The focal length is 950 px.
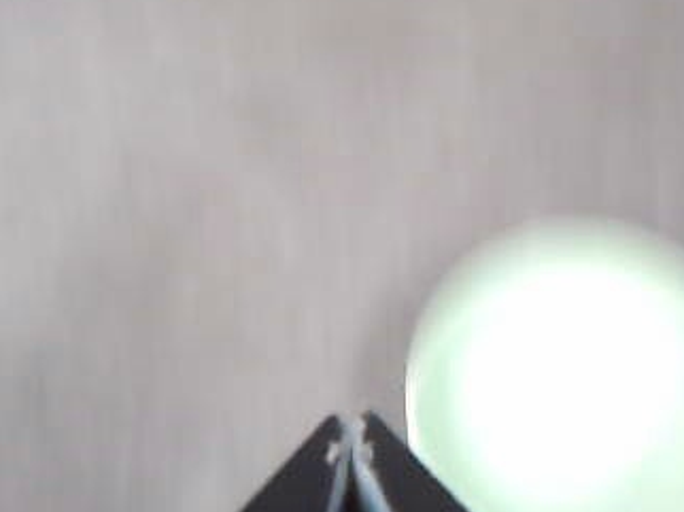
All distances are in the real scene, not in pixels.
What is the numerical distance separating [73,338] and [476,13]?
0.368 m

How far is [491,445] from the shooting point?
434 mm

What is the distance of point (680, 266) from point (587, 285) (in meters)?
0.082

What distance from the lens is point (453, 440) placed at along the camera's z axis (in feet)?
1.426

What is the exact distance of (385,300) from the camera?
1.760ft

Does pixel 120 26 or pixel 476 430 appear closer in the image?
pixel 476 430

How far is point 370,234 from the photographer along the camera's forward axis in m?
0.570

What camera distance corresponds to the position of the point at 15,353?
0.546 m

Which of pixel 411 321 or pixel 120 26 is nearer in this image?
pixel 411 321

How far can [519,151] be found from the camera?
0.599 m

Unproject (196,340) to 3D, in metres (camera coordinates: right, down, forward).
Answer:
(-0.081, 0.047, 0.535)

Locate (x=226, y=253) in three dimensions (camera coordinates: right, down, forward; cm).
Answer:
(-7.0, -0.1, 57.8)

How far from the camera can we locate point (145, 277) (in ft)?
1.879

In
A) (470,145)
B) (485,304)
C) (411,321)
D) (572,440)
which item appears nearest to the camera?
(572,440)

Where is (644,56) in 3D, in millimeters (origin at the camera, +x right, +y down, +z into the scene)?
(202, -133, 638)

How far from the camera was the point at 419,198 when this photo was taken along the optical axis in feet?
1.919

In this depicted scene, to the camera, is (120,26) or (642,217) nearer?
(642,217)

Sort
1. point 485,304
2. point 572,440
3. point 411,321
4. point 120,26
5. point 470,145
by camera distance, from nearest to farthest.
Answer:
point 572,440 < point 485,304 < point 411,321 < point 470,145 < point 120,26

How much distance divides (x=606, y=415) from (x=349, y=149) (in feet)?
0.875

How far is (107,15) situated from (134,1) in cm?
2.6

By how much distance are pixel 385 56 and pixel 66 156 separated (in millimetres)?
233

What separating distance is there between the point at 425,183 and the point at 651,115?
0.149m

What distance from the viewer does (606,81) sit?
2.061ft
